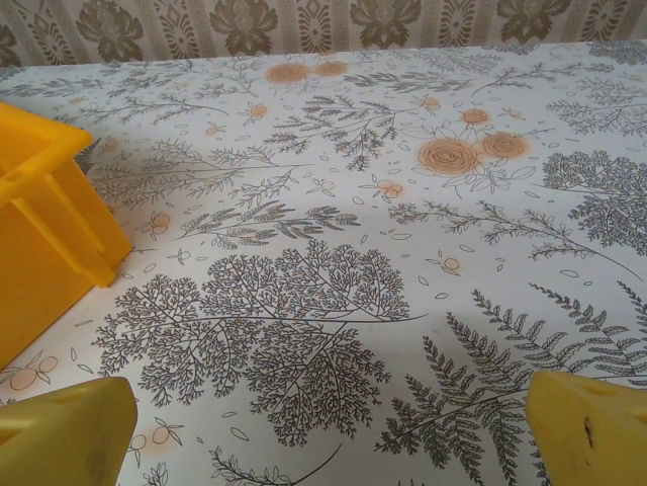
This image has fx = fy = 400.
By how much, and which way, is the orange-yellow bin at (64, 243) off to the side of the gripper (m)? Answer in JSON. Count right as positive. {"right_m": -0.121}
